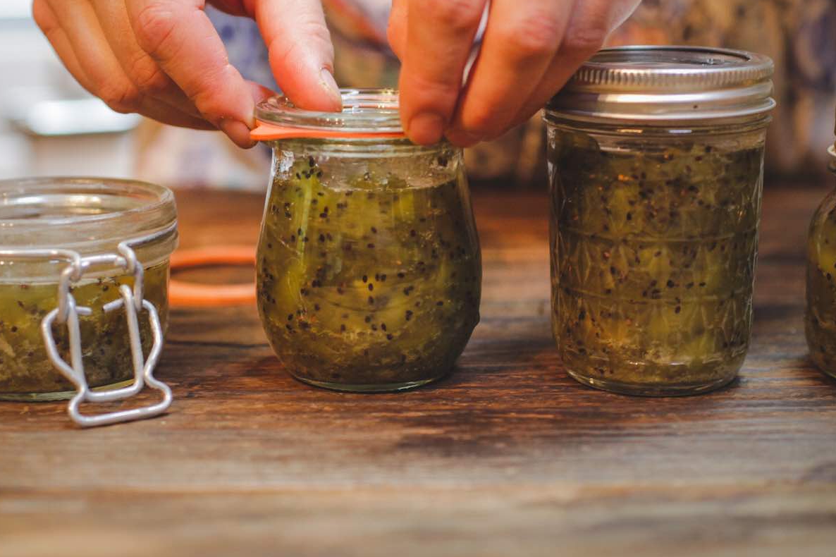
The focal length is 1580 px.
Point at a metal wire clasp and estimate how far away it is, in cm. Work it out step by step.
Pixel: (134, 338)
Opposite edges: (95, 255), (120, 421)
Size in pixels = √((120 - 95)² + (421 - 255)²) = 168 px
Physical size ≈ 5.1 cm
Depth = focal length · physical size / size in pixels = 1580 · 5.1 / 168 = 48.0 cm
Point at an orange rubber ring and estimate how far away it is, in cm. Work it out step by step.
Pixel: (210, 292)
Opposite edges: (167, 285), (254, 264)
Size in pixels = √((254 - 167)² + (285 - 264)²) = 89 px
Physical size ≈ 3.4 cm
Depth = focal length · physical size / size in pixels = 1580 · 3.4 / 89 = 60.4 cm
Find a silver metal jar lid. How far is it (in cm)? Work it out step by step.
Pixel: (667, 84)
Opposite edges: (547, 104), (769, 80)
Size in pixels = √((769 - 547)² + (104 - 80)²) = 223 px
Physical size ≈ 6.8 cm
Depth = focal length · physical size / size in pixels = 1580 · 6.8 / 223 = 48.2 cm
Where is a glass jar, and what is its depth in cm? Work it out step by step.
Pixel: (657, 215)
Opposite edges: (642, 393), (669, 47)
Size in pixels = √((669 - 642)² + (393 - 47)²) = 347 px
Physical size ≈ 10.7 cm
Depth = focal length · physical size / size in pixels = 1580 · 10.7 / 347 = 48.7 cm
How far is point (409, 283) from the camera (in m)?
0.489
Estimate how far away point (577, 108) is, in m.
0.487
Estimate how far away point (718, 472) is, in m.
0.439
